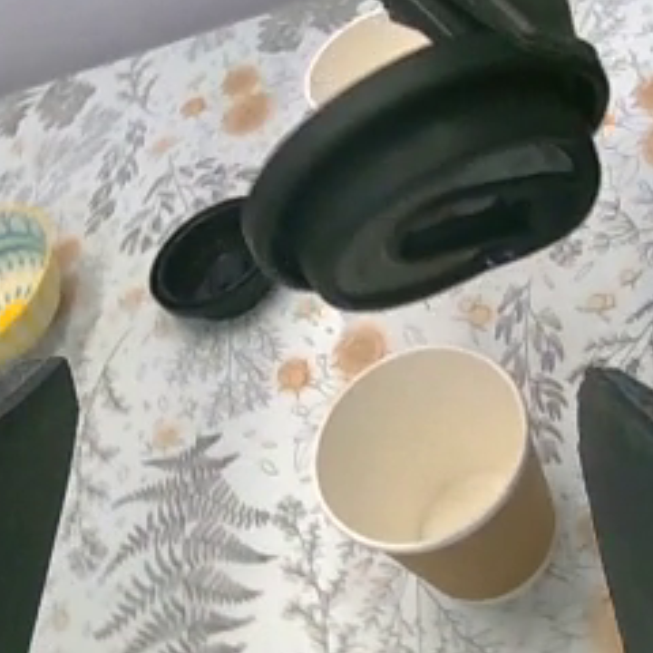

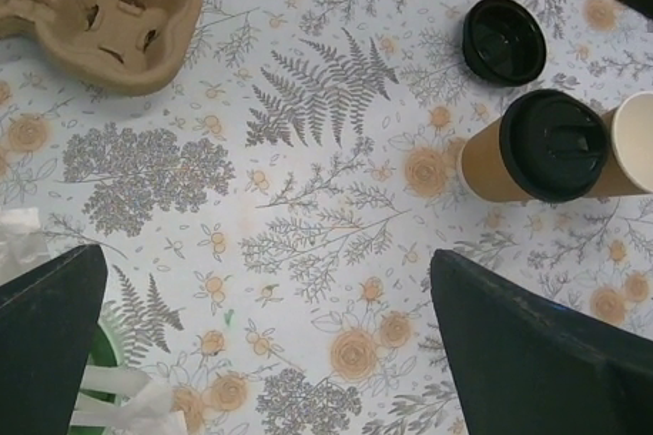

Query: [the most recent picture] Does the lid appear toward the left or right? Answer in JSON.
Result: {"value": "right"}
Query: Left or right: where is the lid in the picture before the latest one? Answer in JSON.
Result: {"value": "left"}
